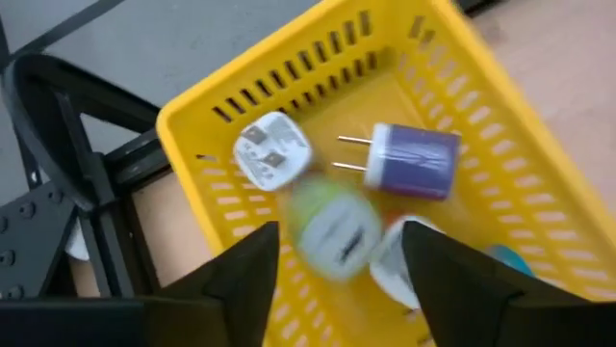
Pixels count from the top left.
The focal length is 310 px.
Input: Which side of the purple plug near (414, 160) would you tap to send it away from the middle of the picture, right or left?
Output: left
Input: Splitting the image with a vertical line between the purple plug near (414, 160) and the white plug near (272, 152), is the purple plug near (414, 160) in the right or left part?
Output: right
